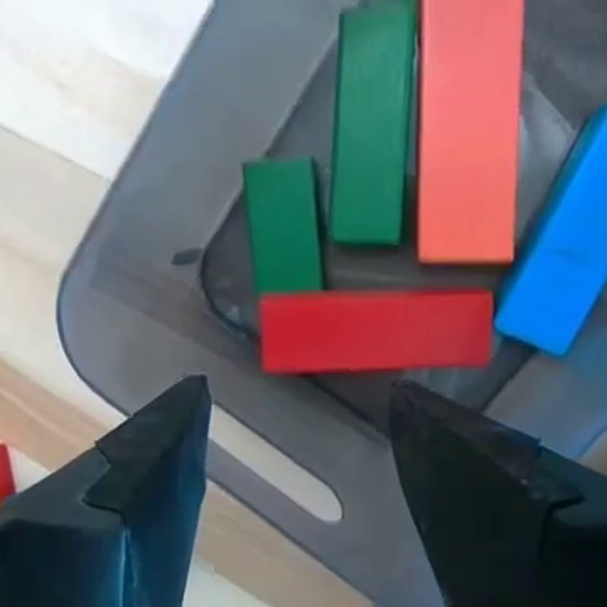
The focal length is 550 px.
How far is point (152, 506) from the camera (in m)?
0.069
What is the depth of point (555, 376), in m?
0.192
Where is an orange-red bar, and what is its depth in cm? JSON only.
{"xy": [471, 27], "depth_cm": 16.3}
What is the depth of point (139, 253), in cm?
22.3
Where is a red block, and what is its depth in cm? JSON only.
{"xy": [333, 331], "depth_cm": 17.8}
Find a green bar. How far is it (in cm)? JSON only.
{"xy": [378, 27], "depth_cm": 17.1}
